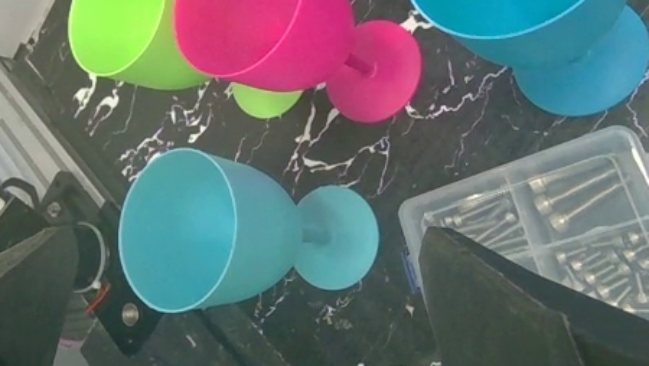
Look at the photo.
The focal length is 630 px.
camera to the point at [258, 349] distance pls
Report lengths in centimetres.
48.7 centimetres.

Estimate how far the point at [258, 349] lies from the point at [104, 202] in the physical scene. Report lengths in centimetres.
21.9 centimetres.

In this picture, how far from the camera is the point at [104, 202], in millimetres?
586 millimetres.

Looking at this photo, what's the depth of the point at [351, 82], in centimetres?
46.0 centimetres.

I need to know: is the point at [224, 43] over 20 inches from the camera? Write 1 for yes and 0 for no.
0

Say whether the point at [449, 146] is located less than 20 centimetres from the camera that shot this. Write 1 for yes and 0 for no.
0

